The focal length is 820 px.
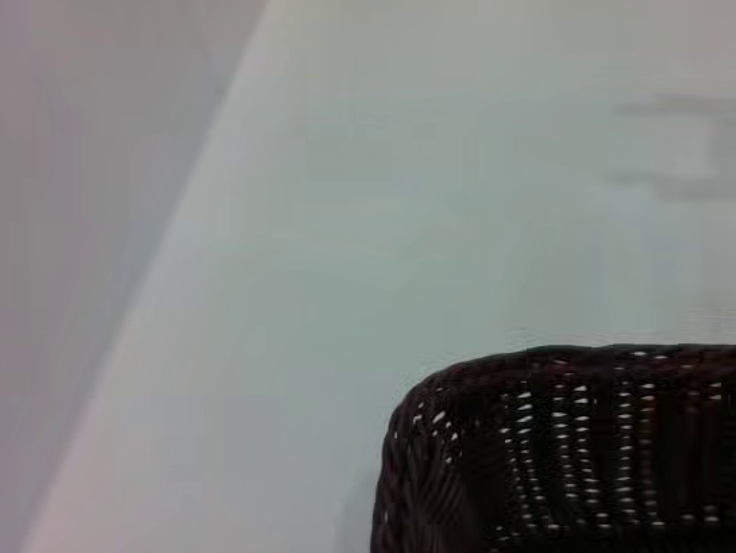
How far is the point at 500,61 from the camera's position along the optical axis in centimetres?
56.5

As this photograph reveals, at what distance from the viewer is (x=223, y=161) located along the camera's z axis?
565mm

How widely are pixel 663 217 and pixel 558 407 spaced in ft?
0.492

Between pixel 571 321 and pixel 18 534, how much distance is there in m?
0.301

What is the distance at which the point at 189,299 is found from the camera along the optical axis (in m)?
0.503

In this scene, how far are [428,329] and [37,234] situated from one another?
0.207 metres

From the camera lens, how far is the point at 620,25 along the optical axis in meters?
0.561

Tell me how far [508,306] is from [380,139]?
0.159 meters

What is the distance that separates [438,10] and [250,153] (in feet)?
0.598

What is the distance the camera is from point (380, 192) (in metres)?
0.518

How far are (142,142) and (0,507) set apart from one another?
0.216 metres

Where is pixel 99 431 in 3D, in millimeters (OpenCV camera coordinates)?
(-149, 87, 459)

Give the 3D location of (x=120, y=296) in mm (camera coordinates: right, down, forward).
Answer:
(-144, 12, 481)

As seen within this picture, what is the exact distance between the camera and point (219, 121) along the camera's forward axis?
1.876ft

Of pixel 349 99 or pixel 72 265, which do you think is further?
pixel 349 99

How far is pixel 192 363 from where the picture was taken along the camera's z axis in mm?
474

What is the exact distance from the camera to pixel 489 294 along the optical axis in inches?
18.00

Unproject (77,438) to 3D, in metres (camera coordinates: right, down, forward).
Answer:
(-0.158, 0.089, 0.451)

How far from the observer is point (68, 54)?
0.421m

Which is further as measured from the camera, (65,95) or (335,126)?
(335,126)

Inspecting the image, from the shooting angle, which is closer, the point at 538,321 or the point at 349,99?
the point at 538,321
